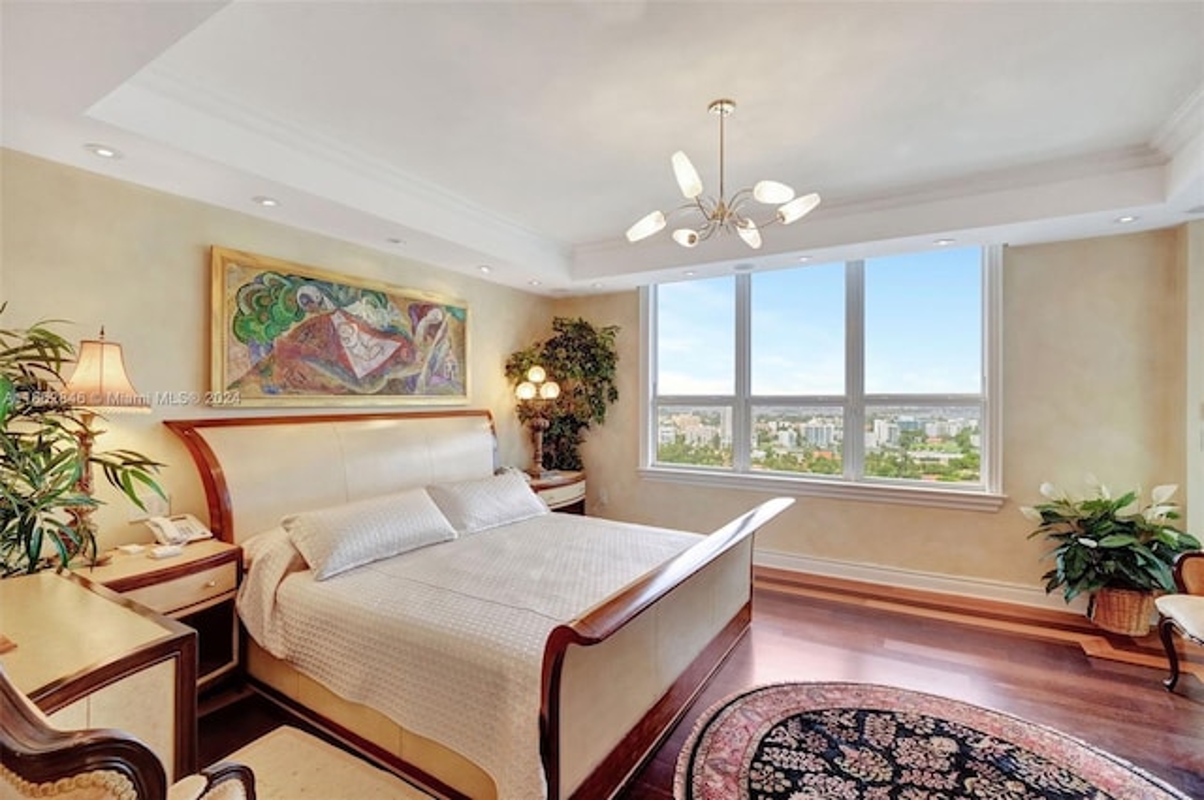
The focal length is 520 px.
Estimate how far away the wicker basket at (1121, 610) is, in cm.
306.1
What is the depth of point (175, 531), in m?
2.461
